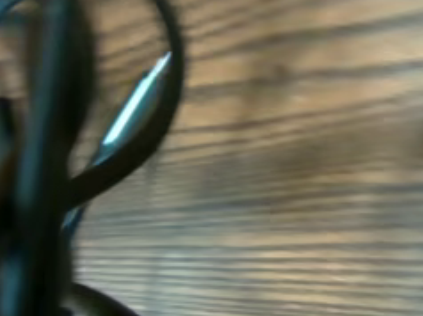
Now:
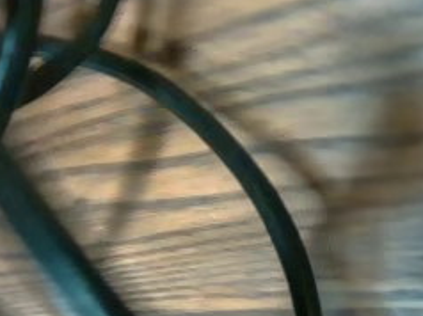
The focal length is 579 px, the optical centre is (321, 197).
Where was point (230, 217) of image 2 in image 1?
out of view
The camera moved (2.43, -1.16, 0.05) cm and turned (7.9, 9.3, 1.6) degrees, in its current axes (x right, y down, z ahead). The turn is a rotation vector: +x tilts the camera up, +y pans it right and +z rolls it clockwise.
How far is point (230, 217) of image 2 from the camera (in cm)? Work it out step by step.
In image 1: out of view, so can't triangulate
Estimated depth ≈ 12.5 cm
